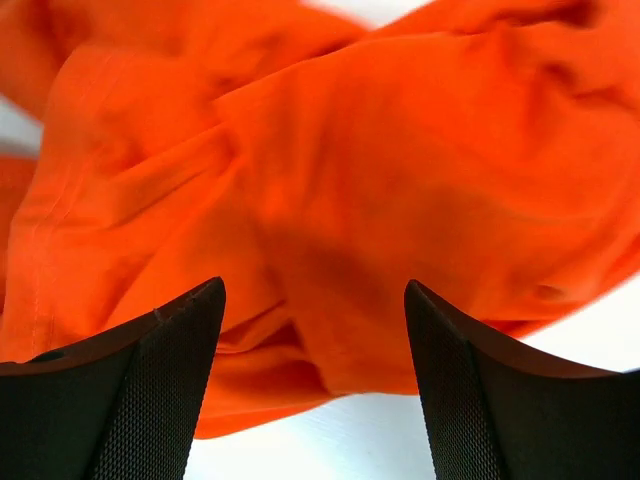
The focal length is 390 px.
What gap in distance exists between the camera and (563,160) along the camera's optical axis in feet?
0.533

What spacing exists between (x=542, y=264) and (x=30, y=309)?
0.225m

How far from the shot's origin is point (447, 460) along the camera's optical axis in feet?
0.312

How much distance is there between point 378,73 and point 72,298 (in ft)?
0.520

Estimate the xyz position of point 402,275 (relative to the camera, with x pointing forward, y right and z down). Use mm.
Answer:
(184, 34, 18)

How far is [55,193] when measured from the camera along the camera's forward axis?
0.496 ft

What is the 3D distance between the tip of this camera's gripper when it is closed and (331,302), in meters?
0.039

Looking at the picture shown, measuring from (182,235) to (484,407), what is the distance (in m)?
0.129

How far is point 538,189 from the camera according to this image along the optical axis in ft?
0.543

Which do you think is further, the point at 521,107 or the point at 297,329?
the point at 297,329

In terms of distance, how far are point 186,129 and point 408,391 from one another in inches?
6.07

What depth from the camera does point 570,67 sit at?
0.154 metres

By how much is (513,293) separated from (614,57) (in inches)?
4.20

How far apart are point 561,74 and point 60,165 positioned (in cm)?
20.1

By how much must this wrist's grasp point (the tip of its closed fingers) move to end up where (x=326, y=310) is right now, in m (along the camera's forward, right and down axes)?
(0.037, 0.005, 0.016)

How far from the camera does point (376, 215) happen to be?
0.174m

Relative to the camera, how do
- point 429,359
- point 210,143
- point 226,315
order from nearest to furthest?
point 429,359
point 210,143
point 226,315

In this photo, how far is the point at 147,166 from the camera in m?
0.145

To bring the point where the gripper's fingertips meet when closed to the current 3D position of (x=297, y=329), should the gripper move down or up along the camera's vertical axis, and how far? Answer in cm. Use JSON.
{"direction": "down", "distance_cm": 2.5}

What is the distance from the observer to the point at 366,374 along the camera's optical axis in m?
0.191

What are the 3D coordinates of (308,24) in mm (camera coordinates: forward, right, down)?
(162, -9, -88)

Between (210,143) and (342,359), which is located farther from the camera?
(342,359)

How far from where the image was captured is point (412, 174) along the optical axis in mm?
168

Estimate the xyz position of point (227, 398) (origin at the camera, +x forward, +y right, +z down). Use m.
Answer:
(0.188, -0.049, 0.078)

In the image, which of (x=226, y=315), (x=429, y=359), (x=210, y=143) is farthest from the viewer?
(x=226, y=315)

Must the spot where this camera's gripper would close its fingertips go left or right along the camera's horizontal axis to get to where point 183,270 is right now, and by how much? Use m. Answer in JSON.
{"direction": "left", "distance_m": 0.056}

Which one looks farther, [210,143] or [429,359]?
[210,143]
